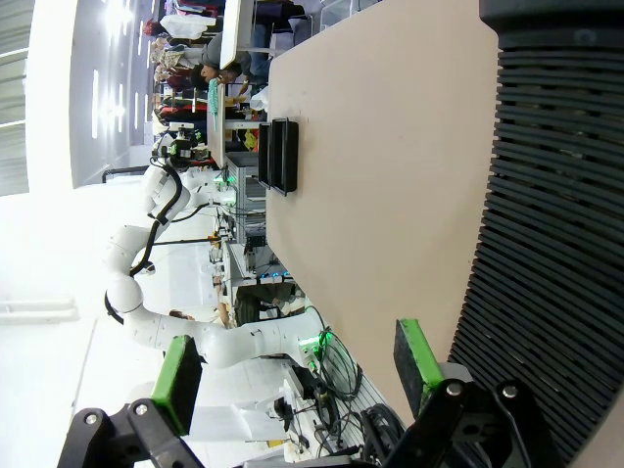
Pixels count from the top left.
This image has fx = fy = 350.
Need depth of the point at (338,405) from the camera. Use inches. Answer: approx. 40.5 in
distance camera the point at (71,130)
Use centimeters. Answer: approx. 342.0 cm
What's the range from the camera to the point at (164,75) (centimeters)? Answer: approx. 483.7 cm
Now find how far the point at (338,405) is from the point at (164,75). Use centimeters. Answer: approx. 541.5 cm
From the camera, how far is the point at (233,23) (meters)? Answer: approx. 1.687 m
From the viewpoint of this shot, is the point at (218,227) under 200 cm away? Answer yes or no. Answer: no
